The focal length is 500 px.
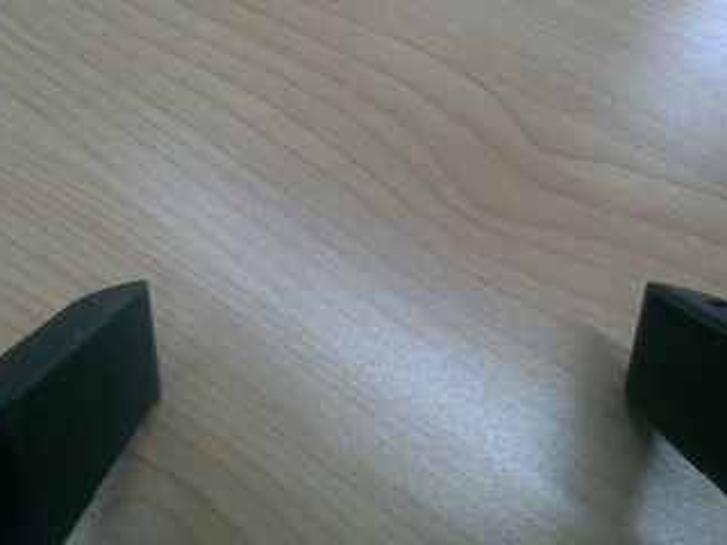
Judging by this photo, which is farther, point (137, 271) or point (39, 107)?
point (39, 107)

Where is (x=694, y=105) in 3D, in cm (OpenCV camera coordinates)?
(8.9, -4.5, 13.5)

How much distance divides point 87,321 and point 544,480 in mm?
82

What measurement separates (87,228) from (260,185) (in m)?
0.041

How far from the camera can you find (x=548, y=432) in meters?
0.096

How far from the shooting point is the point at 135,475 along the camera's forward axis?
9.0 centimetres

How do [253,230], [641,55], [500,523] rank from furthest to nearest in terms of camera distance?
[641,55] > [253,230] > [500,523]

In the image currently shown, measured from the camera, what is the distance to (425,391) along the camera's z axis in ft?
0.323

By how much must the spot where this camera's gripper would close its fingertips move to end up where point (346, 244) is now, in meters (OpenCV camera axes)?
(-0.009, -0.013, 0.000)

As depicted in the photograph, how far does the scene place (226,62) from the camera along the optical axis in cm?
13.8

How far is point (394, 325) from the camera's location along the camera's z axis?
0.104 m

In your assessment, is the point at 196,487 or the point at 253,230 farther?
the point at 253,230

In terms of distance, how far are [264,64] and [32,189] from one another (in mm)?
69

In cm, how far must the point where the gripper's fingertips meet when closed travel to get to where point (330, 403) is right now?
2.7

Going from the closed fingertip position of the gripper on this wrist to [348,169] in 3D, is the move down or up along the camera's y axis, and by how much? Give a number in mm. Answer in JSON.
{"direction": "up", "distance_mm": 32}

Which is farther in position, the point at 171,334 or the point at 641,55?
the point at 641,55

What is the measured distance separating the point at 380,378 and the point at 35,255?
0.083 metres

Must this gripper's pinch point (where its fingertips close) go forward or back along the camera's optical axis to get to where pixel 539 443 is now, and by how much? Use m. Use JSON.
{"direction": "back", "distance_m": 0.018}

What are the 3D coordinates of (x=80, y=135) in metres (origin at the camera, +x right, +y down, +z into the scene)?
(-0.074, -0.036, 0.125)

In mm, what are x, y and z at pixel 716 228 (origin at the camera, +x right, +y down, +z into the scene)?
(83, -10, 118)

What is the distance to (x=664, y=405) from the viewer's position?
79 millimetres

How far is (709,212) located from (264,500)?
0.119 metres

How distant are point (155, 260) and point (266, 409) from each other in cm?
4.3

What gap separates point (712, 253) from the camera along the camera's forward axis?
0.115 metres

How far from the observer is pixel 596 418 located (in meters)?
0.098

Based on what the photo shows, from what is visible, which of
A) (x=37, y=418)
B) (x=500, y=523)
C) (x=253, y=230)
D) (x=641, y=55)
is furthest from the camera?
(x=641, y=55)

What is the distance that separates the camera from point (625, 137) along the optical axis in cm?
12.9
